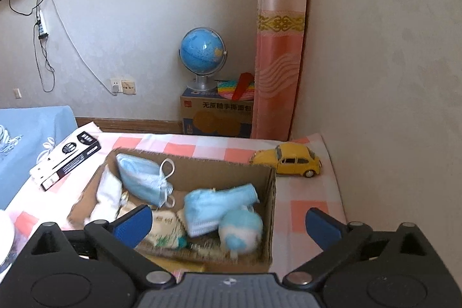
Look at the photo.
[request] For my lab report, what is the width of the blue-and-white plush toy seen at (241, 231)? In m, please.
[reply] roughly 0.045 m
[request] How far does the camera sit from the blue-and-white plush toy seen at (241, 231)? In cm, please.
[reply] 22.5 cm from the camera.
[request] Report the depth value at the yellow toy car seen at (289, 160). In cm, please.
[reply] That's 36.3 cm.
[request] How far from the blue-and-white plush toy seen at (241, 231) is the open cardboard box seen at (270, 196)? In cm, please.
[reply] Around 6.7 cm.
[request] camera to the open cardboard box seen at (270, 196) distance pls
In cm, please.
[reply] I'd say 27.5 cm.
